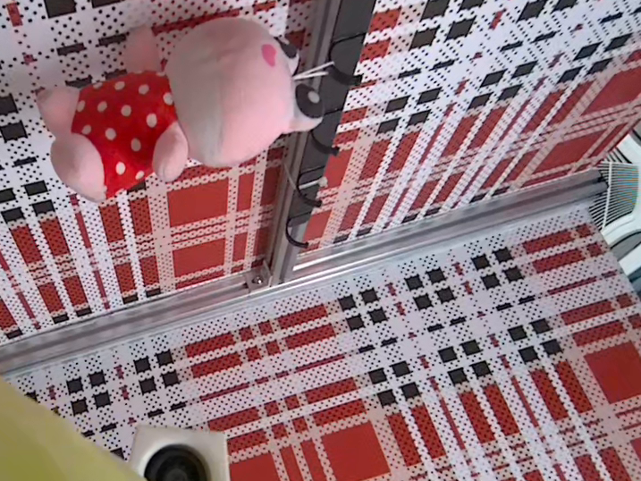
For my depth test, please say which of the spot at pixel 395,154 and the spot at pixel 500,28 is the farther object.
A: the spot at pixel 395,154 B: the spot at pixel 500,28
A
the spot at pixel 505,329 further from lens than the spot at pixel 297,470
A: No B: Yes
B
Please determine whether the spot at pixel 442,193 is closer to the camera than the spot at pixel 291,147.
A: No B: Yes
A
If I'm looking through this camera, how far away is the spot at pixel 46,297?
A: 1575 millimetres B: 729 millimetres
B
